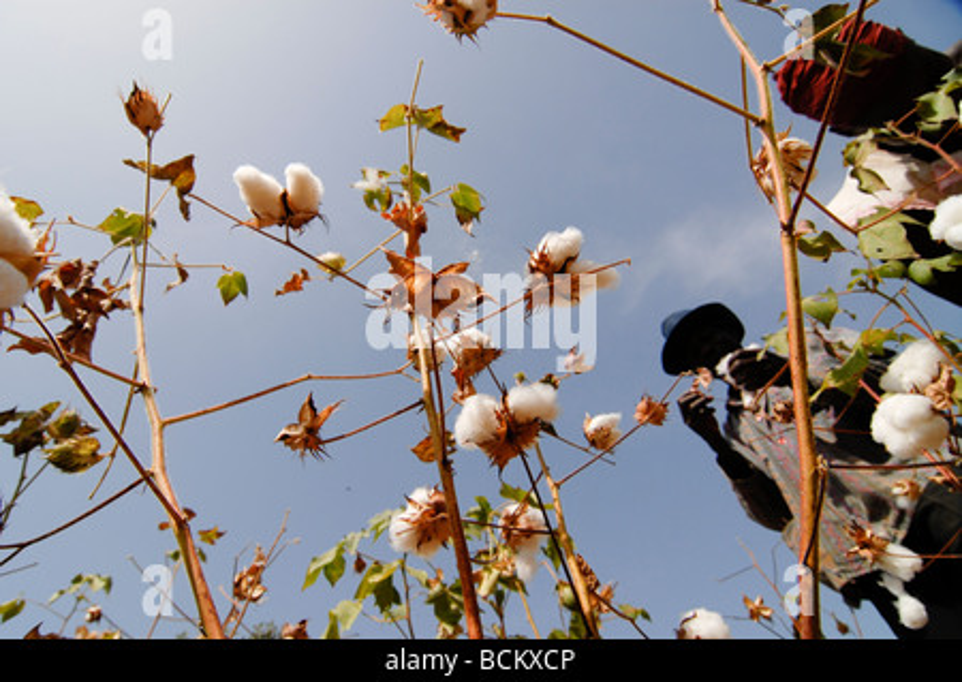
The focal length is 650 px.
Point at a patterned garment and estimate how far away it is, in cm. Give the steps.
Position in the image: (836, 452)
Opposite edges: (779, 388), (873, 567)
Apparent size = sqrt((873 - 779)**2 + (567 - 388)**2) = 202 px
Real size ~ 50.5 cm
Distance = focal length * real size / apparent size = 650 * 50.5 / 202 = 162.5 cm
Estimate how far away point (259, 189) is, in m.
0.686
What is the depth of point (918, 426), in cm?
87.5
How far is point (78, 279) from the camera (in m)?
0.744
